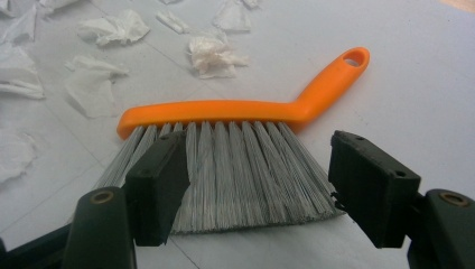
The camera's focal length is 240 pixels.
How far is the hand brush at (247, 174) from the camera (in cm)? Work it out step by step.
Real span ~ 7.7 cm
Edges: (227, 101), (261, 225)
Span in the image = sqrt((261 - 227)**2 + (225 - 101)**2) = 129 px
Depth = focal length * real span / span in the image = 240 * 7.7 / 129 = 14.3 cm
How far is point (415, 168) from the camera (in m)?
0.164
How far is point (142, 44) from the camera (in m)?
0.209
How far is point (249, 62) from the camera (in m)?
0.208
